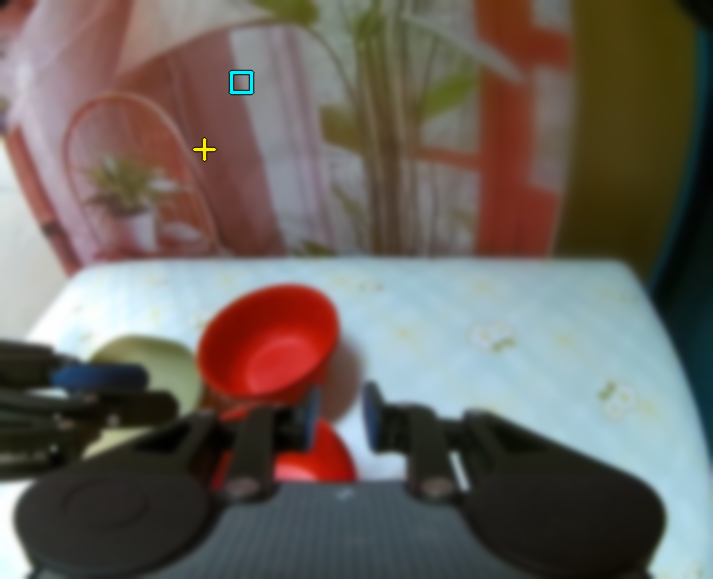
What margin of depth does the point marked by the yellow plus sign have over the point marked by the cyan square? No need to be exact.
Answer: Approx. 8 centimetres.
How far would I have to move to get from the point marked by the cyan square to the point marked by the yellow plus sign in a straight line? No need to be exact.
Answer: Approx. 12 centimetres.
